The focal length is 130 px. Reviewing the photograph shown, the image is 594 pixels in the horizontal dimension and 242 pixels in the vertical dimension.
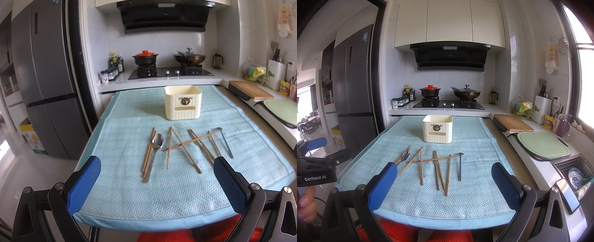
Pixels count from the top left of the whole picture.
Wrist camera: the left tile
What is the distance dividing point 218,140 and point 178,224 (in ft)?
1.146

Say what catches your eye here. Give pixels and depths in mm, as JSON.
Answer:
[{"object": "slim dark-handled ladle-shaped spoon", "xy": [225, 142], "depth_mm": 455}, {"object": "red-lidded black pot", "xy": [145, 58], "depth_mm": 1135}, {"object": "lidded wok", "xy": [189, 58], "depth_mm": 1064}, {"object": "light blue towel", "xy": [135, 192], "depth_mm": 333}, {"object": "metal spoon", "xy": [157, 142], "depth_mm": 486}, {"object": "cream utensil box", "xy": [183, 102], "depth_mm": 573}]

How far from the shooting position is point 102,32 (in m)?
1.084

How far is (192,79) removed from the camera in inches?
38.74

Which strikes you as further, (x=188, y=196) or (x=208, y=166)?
(x=208, y=166)

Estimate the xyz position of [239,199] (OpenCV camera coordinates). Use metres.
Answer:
(0.057, 0.051, 0.061)

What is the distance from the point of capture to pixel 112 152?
487 millimetres

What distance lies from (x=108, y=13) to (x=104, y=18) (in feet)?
0.554

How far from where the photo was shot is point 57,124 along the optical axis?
45.73 inches

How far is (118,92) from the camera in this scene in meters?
1.027

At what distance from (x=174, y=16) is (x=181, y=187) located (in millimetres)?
1429

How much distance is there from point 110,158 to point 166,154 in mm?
200

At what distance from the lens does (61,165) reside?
137.1cm

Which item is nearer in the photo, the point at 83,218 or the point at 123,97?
the point at 83,218

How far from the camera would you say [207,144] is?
46.2cm

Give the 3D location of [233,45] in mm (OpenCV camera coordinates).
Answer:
(818, -743, 968)

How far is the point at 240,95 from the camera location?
727 mm

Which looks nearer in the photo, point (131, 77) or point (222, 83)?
point (222, 83)
